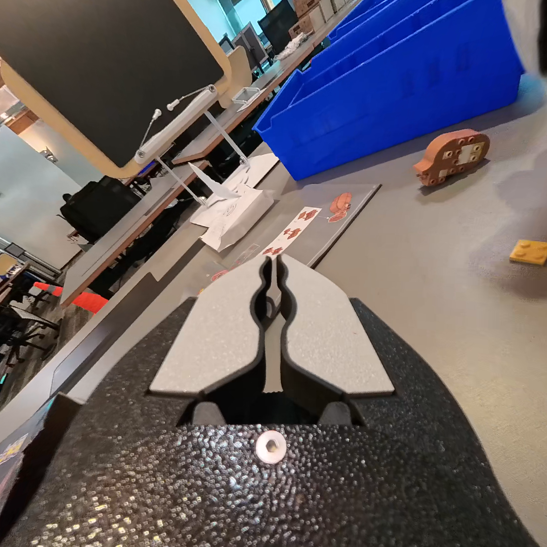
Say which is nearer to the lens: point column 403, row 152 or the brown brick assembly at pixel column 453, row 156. the brown brick assembly at pixel column 453, row 156
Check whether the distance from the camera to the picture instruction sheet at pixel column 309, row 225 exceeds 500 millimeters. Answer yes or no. no
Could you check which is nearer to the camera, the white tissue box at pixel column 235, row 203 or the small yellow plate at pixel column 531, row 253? the small yellow plate
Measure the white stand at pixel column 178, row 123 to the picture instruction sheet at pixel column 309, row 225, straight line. 373 millimeters
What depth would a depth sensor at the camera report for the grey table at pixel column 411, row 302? 183 millimeters
